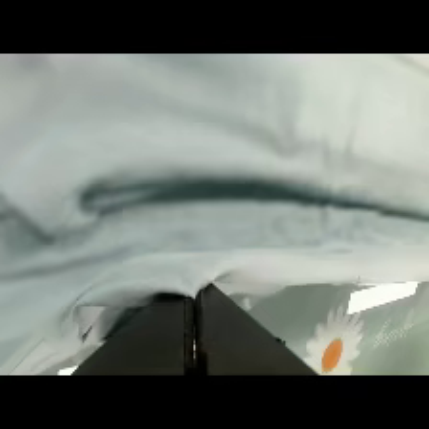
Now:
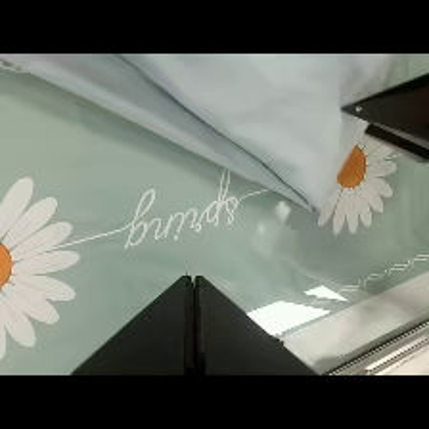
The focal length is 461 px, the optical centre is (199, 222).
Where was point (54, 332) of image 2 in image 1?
out of view
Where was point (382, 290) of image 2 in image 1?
out of view
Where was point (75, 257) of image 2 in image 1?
out of view
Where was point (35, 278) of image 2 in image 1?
out of view
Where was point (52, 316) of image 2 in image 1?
out of view
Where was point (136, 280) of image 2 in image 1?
out of view
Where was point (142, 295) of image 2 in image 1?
out of view
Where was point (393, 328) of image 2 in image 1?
out of view
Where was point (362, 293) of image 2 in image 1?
out of view
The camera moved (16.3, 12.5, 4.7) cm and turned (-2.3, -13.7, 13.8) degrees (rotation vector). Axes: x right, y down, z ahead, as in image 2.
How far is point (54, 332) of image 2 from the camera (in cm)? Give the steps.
Match in image 1: out of view, so can't triangulate
Depth by eye: about 30.7 cm
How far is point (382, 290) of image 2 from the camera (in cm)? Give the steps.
Match in image 1: out of view, so can't triangulate
Depth by eye: about 45.8 cm
